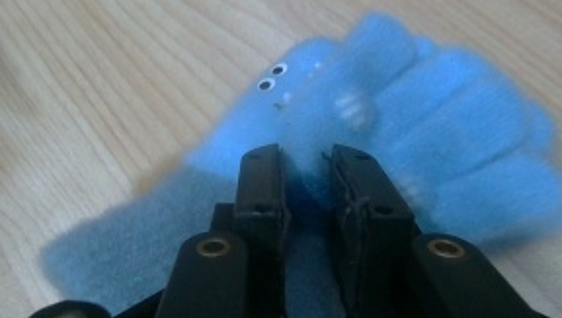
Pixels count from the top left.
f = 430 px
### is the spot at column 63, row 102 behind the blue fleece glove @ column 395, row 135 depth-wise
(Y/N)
Y.

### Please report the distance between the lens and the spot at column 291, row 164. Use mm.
101

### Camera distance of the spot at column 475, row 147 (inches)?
4.0

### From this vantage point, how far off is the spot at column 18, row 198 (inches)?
5.3

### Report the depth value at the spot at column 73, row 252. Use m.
0.109

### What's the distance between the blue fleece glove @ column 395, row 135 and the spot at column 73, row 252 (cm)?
8.9

